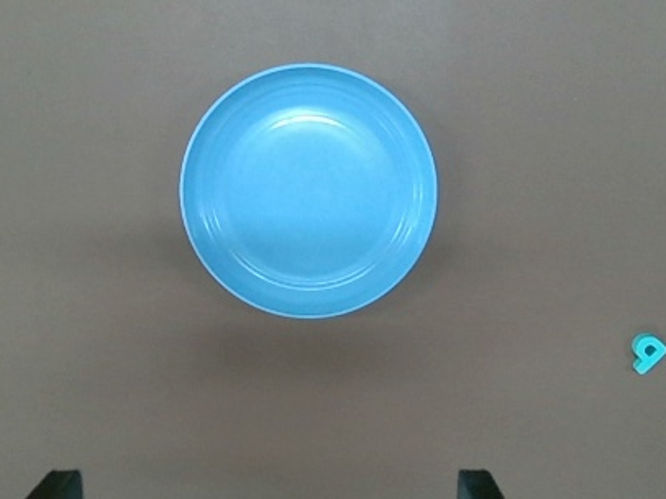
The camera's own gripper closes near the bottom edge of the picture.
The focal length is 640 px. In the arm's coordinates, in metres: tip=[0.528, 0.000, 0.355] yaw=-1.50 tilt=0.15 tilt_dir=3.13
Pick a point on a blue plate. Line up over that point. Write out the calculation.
Blue plate: pixel (309, 183)
Where the gripper would land: (304, 214)
Offset right in the picture ≈ 0.004 m
Offset up in the picture ≈ 0.025 m
Picture right, in the arm's axes = (cos(yaw), sin(yaw)) = (cos(-1.50), sin(-1.50)) = (0.071, -0.997)
Picture up, in the arm's axes = (-sin(yaw), cos(yaw)) = (0.997, 0.071)
Move = offset right * picture right + offset up * picture up = 0.004 * (0.071, -0.997) + 0.025 * (0.997, 0.071) = (0.025, -0.002) m
Target = tip + move = (0.528, 0.000) + (0.025, -0.002) = (0.553, -0.002) m
Distance to move = sqrt(0.025^2 + (-0.002)^2) = 0.025 m
Lined up before the move (within 0.02 m)? 0.025 >= 0.02, so no
